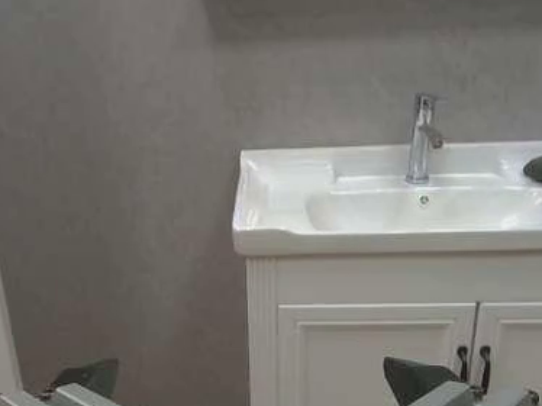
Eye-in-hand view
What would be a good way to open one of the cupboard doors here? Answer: Pull its dark handle gently
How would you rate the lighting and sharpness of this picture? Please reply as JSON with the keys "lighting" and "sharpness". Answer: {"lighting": "dim and soft", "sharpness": "slightly soft"}
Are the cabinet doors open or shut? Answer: Shut
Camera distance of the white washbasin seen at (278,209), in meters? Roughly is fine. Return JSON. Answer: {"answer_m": 1.1}
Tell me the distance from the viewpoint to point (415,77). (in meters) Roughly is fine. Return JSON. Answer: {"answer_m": 1.3}
